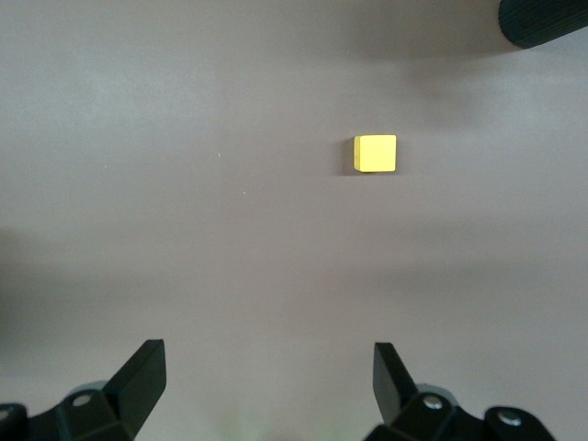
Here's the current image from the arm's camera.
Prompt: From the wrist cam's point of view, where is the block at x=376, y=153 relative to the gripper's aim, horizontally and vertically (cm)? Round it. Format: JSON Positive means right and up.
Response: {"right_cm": 12, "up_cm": 11}

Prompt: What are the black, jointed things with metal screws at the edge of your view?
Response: My gripper's fingers

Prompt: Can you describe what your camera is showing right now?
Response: I see a small yellow block on a plain grey surface, with my two black gripper fingers at the bottom and part of a dark rounded object in the top right corner.

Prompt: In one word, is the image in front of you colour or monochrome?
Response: Colour

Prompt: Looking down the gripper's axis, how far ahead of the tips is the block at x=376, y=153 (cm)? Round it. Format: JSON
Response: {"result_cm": 34}

